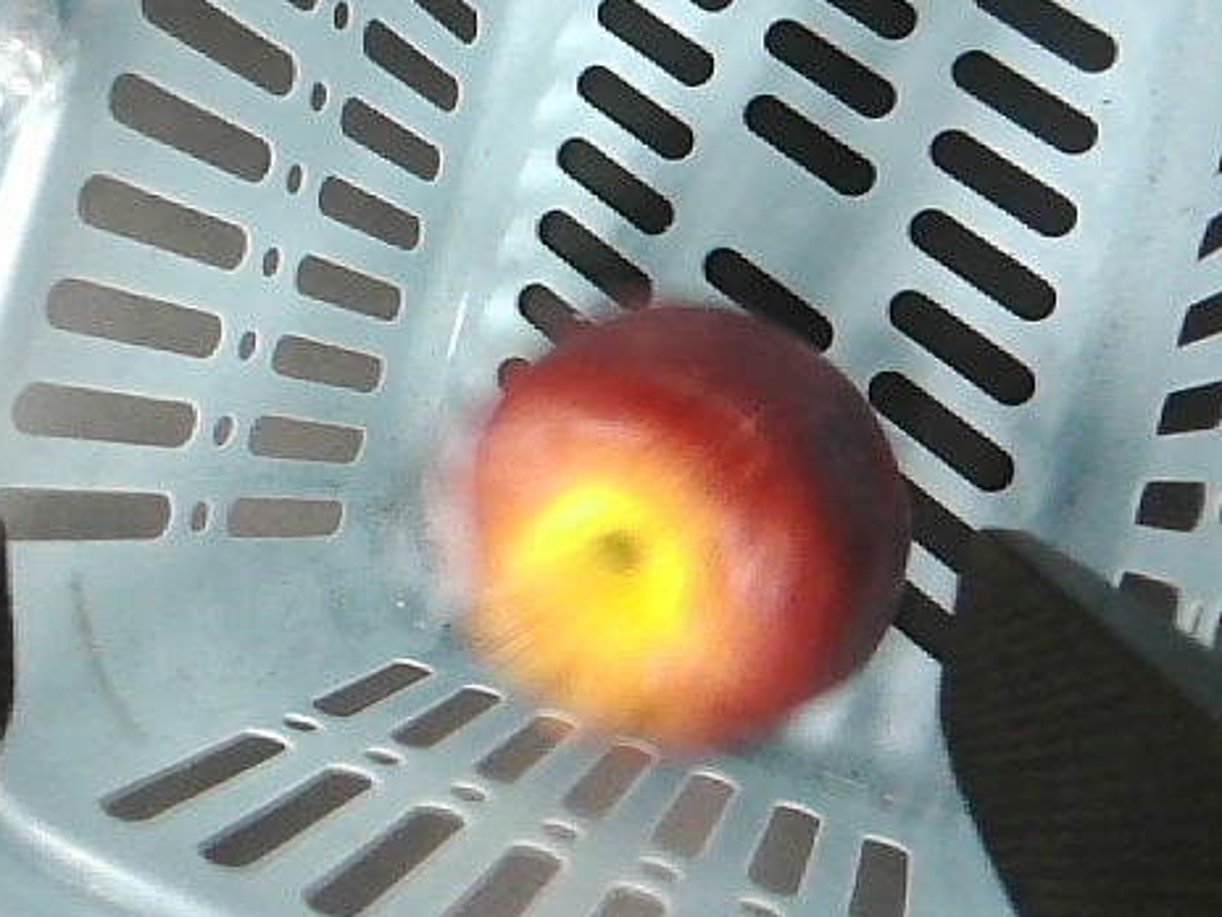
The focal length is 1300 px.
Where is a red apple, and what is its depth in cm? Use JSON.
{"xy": [683, 552], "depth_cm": 21.7}
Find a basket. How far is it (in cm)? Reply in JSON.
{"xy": [894, 30], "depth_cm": 29.8}
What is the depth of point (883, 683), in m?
0.279
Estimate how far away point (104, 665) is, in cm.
21.0
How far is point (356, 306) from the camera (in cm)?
28.0
